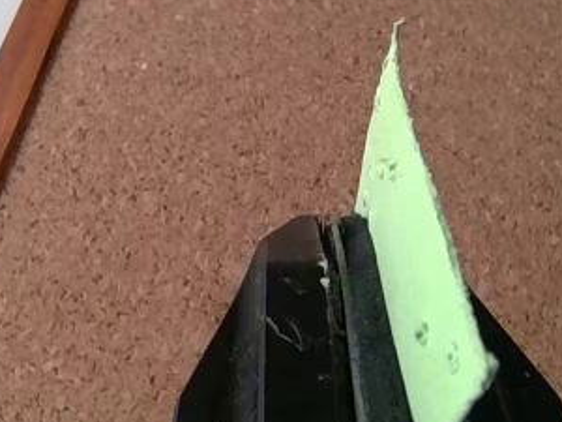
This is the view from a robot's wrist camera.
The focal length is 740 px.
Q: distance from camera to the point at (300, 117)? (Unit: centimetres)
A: I'd estimate 21.2 centimetres.
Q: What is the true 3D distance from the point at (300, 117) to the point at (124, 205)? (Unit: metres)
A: Approximately 0.056 metres.
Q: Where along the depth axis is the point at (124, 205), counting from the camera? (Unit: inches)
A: Estimated at 8.1 inches.
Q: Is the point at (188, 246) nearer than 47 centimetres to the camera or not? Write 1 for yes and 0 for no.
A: 1
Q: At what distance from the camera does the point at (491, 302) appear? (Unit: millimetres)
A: I'd say 175 millimetres.
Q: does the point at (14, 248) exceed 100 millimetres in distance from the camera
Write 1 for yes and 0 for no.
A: 1
